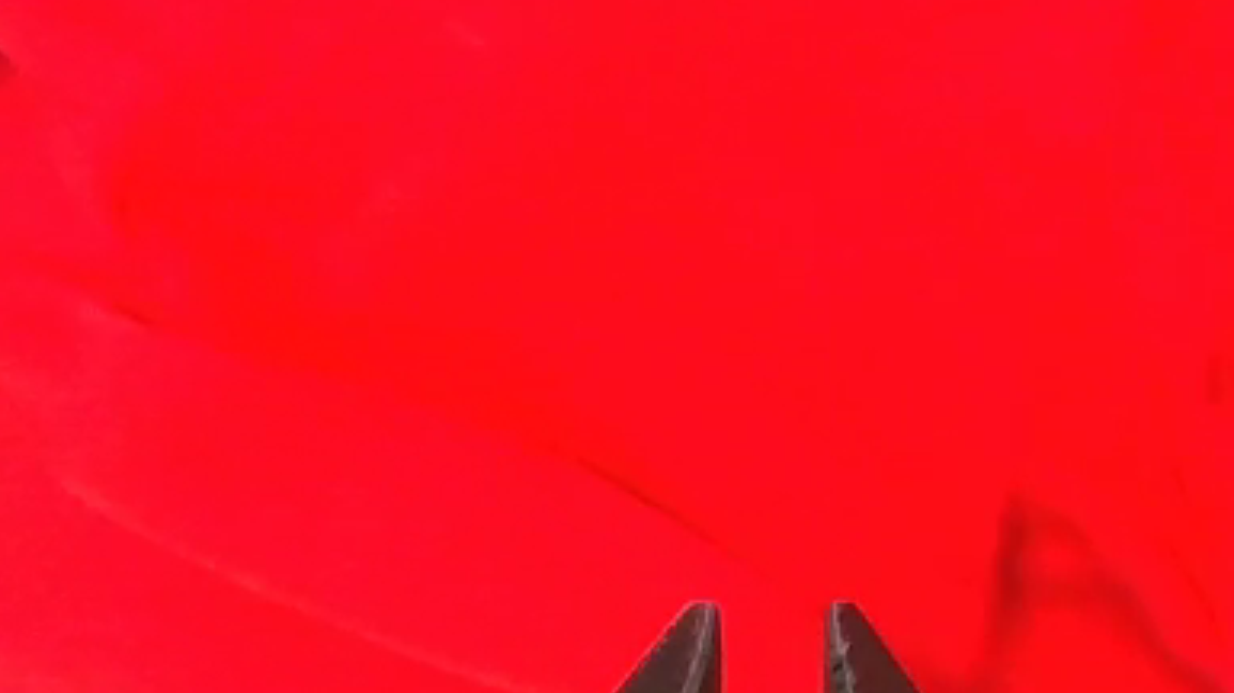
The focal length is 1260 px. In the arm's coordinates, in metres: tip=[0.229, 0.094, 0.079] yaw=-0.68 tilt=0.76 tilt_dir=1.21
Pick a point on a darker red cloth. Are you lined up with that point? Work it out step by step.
Darker red cloth: at (418, 184)
Where the gripper would land if lowered vertically: (872, 536)
Gap right in the picture ~ -0.079 m
Gap up in the picture ~ 0.057 m
Picture right, in the arm's axes = (cos(yaw), sin(yaw)) = (cos(-0.68), sin(-0.68)) = (0.778, -0.629)
Picture up, in the arm's axes = (-sin(yaw), cos(yaw)) = (0.629, 0.778)
Move = gap right * picture right + gap up * picture up = -0.079 * (0.778, -0.629) + 0.057 * (0.629, 0.778) = (-0.026, 0.094) m
Goal = tip + move = (0.229, 0.094) + (-0.026, 0.094) = (0.203, 0.188) m
Length of the move = sqrt((-0.026)**2 + 0.094**2) = 0.098 m
Lined up (within 0.02 m)? 0.098 >= 0.02, so no
